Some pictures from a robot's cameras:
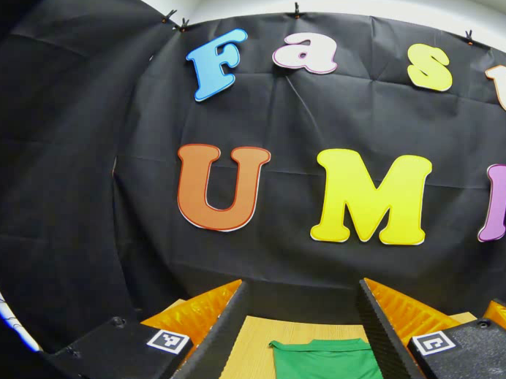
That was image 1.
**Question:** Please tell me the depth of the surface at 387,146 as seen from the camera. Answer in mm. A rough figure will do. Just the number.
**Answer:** 580

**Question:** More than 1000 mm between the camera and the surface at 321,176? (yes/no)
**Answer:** no

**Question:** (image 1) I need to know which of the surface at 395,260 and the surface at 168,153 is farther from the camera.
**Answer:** surface at 168,153

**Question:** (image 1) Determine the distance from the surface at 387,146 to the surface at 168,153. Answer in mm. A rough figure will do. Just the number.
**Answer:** 699

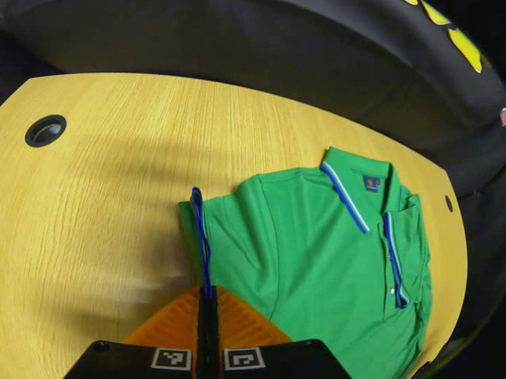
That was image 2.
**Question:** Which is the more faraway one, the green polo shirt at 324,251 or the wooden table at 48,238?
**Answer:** green polo shirt

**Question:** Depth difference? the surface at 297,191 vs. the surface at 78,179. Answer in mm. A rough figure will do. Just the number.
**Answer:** 76

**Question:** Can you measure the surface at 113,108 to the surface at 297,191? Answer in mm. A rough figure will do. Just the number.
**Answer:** 230

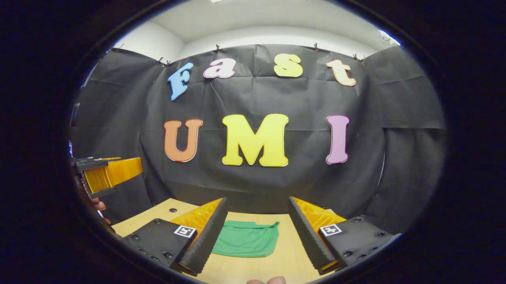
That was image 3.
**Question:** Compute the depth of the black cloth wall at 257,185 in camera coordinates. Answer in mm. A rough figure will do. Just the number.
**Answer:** 641

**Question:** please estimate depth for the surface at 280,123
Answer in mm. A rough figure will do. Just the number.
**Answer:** 647

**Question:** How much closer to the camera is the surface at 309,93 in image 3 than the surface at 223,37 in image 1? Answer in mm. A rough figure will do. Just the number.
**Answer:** 118

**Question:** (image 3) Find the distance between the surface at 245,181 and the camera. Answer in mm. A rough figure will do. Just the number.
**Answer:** 646

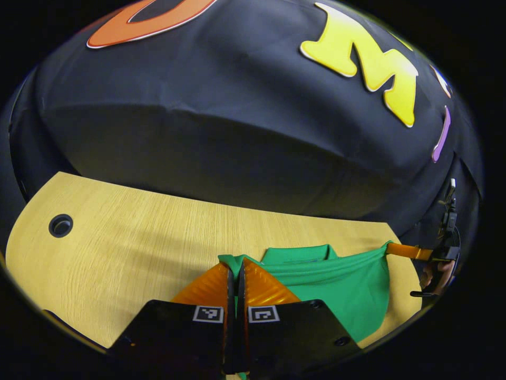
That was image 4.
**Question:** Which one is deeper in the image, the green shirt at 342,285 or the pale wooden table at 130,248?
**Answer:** green shirt

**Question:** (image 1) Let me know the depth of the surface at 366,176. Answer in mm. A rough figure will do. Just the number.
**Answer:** 591

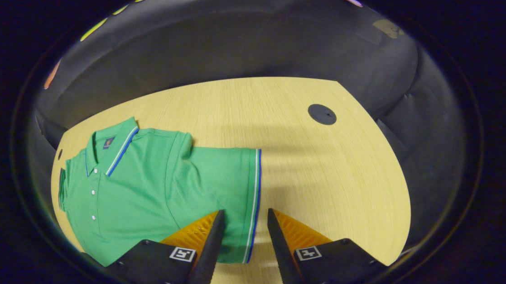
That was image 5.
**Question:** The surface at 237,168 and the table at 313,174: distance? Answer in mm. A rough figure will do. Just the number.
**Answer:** 93

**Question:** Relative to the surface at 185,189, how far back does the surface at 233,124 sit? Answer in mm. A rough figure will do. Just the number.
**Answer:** 63

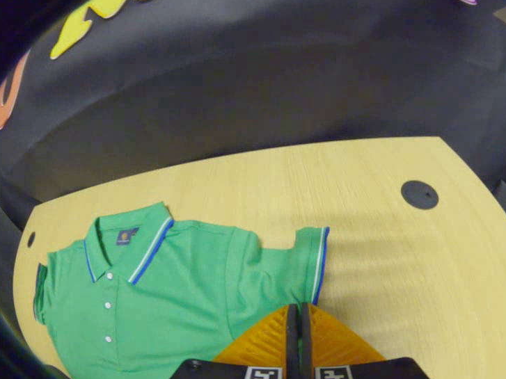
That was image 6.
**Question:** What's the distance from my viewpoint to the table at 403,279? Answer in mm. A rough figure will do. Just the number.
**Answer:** 162

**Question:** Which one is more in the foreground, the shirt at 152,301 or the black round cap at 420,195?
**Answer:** shirt

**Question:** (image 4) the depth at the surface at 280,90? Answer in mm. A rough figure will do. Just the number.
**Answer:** 199

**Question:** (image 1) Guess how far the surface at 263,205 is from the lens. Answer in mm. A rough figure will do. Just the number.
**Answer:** 675

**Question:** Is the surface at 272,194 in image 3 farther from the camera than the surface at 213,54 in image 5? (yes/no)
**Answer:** yes

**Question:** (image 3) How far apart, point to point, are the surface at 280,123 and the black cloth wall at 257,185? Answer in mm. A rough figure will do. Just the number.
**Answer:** 389

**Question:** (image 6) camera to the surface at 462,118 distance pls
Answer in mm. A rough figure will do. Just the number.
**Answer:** 264

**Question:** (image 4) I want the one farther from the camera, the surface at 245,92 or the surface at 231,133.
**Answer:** surface at 231,133

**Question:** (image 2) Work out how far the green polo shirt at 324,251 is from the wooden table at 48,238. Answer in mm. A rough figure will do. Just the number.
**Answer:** 249

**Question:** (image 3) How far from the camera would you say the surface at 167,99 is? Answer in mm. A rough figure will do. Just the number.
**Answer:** 660

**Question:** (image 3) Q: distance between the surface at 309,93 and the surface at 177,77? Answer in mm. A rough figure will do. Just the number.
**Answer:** 910

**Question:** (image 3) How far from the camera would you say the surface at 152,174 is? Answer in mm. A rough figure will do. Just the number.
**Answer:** 643

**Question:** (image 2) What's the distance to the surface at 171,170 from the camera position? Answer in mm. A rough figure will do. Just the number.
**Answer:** 188

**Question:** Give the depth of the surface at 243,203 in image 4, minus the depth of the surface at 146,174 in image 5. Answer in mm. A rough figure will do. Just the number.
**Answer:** 187

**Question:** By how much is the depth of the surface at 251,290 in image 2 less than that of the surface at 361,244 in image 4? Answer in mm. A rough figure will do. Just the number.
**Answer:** 204

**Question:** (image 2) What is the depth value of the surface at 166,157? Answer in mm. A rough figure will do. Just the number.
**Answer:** 193

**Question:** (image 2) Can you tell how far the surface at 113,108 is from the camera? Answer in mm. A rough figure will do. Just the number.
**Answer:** 201

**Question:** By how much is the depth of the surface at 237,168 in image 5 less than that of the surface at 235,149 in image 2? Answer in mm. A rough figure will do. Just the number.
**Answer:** 61

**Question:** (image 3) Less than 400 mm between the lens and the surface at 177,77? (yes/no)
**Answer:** no

